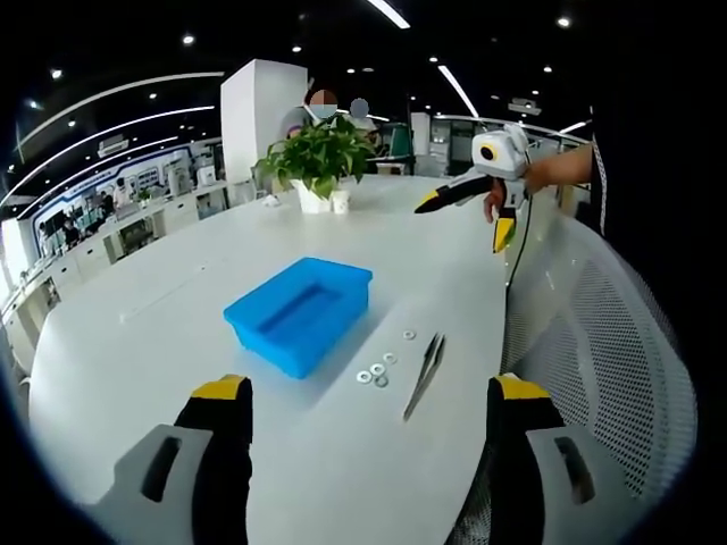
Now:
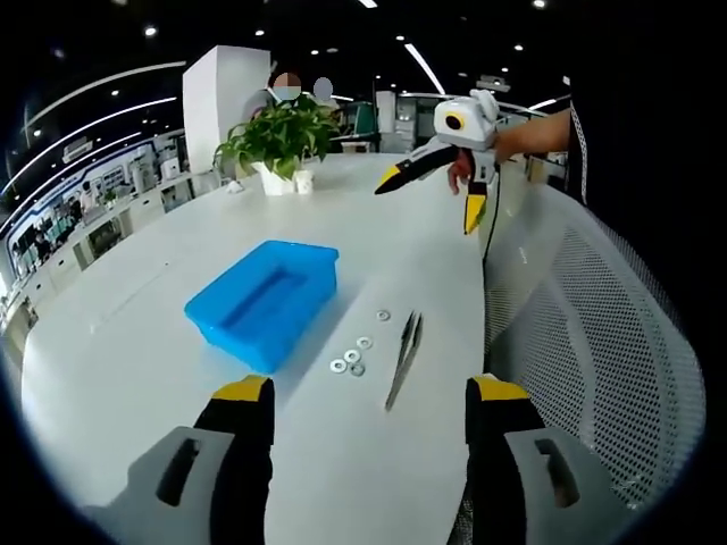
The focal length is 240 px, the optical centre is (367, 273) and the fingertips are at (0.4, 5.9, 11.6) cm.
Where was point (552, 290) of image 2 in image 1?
[568, 318]
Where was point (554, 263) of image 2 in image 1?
[573, 293]
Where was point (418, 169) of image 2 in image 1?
[456, 195]
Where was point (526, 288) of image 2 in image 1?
[544, 317]
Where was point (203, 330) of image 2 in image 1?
[240, 334]
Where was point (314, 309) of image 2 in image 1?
[346, 324]
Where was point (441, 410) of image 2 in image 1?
[455, 423]
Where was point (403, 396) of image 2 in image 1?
[421, 408]
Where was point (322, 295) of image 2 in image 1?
[354, 312]
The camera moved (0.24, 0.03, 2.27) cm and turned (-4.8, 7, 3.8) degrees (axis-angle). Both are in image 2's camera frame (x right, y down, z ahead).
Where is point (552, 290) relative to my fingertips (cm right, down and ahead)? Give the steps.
Same point in image 1: (568, 318)
Lens distortion: too large to triangulate
Depth ≈ 20.9 cm
Right of the camera ≈ 20.6 cm
Down from the camera ≈ 1.8 cm
Offset = (right, down, depth) - fingertips = (20.6, 1.8, 20.9) - (0.4, 5.9, 11.6) = (20.2, -4.1, 9.3) cm
Between the fingers? no
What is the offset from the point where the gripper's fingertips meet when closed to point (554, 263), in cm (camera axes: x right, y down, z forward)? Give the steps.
Same point in image 1: (573, 293)
Lens distortion: too large to triangulate
Depth ≈ 22.2 cm
Right of the camera ≈ 22.3 cm
Down from the camera ≈ -1.1 cm
Offset = (right, down, depth) - fingertips = (22.3, -1.1, 22.2) - (0.4, 5.9, 11.6) = (21.9, -7.0, 10.6) cm
Between the fingers? no
